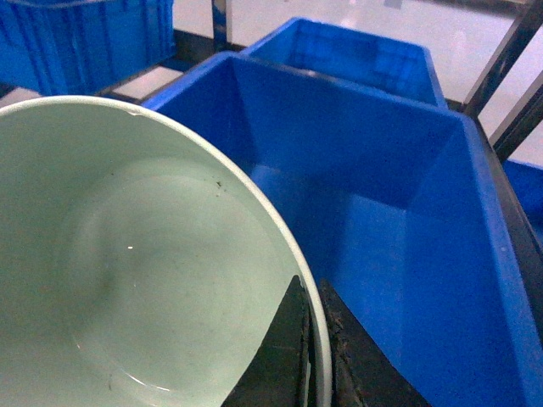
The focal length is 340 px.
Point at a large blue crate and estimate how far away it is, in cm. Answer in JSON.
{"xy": [394, 67], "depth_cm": 81.9}
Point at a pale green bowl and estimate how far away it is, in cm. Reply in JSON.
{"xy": [149, 263], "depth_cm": 12.2}
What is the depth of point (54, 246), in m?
0.122
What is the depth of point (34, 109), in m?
0.084
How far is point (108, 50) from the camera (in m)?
0.691
